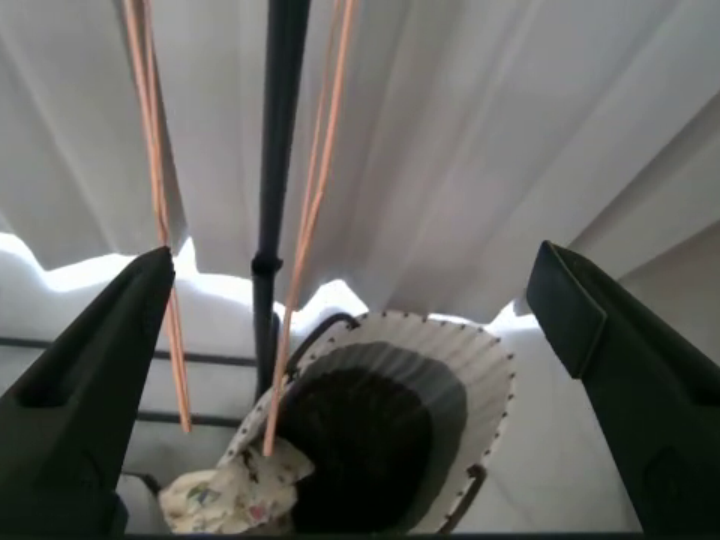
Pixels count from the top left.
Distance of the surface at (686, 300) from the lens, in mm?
about 1168 mm
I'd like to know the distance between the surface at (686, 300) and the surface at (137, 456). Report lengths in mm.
about 1299 mm
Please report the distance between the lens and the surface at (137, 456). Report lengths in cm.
about 103.9 cm
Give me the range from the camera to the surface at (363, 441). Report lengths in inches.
about 45.1 in
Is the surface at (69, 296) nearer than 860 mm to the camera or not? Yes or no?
no
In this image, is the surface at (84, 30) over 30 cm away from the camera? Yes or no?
yes
